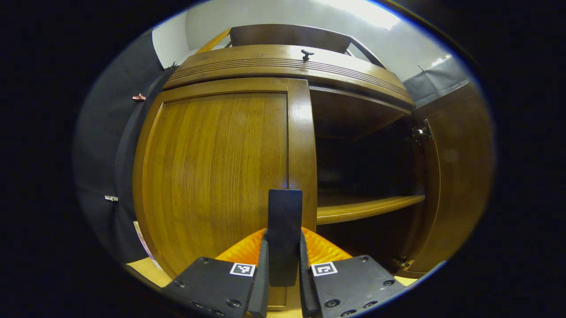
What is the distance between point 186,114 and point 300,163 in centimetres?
17.8

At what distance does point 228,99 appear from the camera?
0.169 meters

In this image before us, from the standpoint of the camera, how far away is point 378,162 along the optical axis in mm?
378

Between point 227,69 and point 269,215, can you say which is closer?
point 269,215

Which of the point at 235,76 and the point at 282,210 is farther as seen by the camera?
the point at 235,76

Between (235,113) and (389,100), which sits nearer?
(235,113)

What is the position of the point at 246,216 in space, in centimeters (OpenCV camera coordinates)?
(-3.9, 7.1, 14.4)

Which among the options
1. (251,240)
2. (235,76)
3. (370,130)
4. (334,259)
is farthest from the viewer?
(370,130)

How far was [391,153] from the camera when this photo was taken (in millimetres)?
313

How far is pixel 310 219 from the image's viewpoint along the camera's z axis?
0.145m

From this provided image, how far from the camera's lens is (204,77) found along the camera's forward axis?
174mm

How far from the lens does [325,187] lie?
0.536 meters

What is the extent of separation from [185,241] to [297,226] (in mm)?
157

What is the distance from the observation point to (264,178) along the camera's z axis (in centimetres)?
15.4

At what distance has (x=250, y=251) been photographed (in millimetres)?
85

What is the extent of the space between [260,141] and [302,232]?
11.9 cm

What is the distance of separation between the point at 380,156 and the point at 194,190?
475 mm

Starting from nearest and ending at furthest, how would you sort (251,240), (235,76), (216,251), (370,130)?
(251,240) → (216,251) → (235,76) → (370,130)

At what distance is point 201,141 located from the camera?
0.512ft

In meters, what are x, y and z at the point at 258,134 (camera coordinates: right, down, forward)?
(-0.028, -0.034, 0.162)

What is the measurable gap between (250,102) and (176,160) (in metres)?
0.131

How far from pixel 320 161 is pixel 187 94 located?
0.508 meters

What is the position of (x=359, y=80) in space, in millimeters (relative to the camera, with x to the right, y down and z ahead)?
(145, -171, 195)
